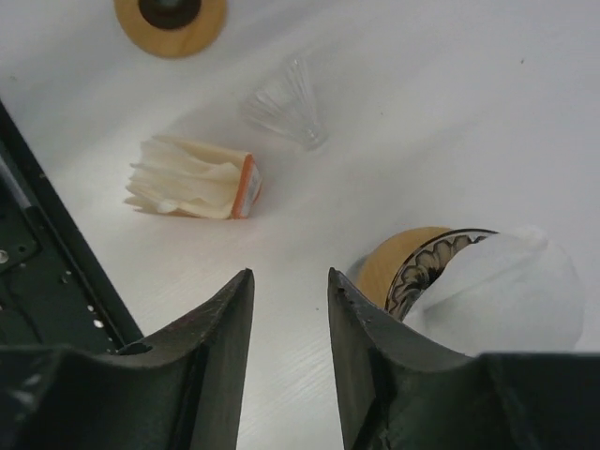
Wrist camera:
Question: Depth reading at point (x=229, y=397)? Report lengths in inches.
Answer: approximately 3.8 in

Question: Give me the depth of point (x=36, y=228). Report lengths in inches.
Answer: approximately 15.3 in

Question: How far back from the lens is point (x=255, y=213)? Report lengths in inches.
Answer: approximately 16.0 in

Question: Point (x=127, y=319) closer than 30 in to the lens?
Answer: yes

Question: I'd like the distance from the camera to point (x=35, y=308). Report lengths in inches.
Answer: approximately 14.9 in

